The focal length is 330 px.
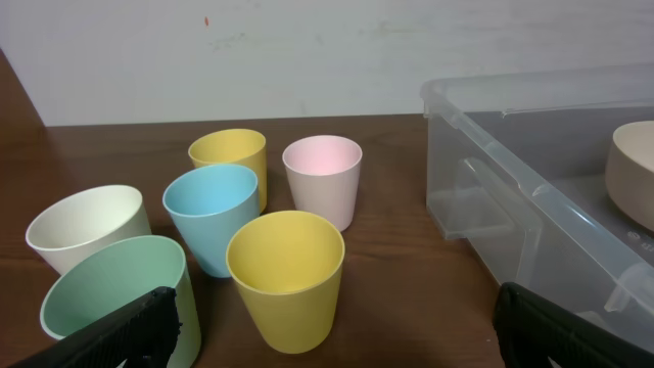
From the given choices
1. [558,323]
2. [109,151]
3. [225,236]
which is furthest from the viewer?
[109,151]

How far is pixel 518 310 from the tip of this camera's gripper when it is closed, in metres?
0.05

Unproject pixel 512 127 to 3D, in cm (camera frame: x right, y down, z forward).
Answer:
(19.5, -6.1, 35.1)

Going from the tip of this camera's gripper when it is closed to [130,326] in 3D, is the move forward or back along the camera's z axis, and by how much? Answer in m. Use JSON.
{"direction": "back", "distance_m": 0.018}

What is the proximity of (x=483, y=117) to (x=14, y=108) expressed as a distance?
0.72 meters

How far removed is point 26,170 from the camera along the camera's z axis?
1.556 ft

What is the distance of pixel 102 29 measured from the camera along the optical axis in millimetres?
510

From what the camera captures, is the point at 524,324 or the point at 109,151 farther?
the point at 109,151

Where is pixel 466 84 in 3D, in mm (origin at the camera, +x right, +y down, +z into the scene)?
(132, -97, 318)

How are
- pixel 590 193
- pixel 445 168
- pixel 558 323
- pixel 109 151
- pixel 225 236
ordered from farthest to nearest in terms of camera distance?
pixel 109 151 > pixel 590 193 > pixel 445 168 > pixel 225 236 > pixel 558 323

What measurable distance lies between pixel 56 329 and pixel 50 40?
54.3 cm

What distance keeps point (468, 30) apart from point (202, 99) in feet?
1.48

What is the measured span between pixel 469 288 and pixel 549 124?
0.20 meters

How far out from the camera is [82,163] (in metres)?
0.49

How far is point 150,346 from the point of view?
0.09 meters

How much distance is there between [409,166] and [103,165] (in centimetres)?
43.7

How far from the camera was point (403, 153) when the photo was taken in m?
0.48

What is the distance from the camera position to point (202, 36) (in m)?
0.52

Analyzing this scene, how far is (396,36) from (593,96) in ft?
0.92

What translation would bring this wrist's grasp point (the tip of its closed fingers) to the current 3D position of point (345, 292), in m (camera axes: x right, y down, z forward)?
(0.015, 0.059, 0.189)

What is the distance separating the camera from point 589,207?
35.6 centimetres

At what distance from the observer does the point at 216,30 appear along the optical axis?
20.14 inches

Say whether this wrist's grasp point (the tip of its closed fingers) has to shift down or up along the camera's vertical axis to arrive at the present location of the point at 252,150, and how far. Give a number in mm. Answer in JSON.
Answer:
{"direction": "up", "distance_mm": 71}

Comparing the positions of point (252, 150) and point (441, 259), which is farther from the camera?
point (252, 150)

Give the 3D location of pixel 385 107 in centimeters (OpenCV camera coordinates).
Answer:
(9.9, -13.5, 58.3)

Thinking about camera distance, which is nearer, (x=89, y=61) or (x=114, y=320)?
(x=114, y=320)

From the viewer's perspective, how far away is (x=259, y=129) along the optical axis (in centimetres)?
55.9
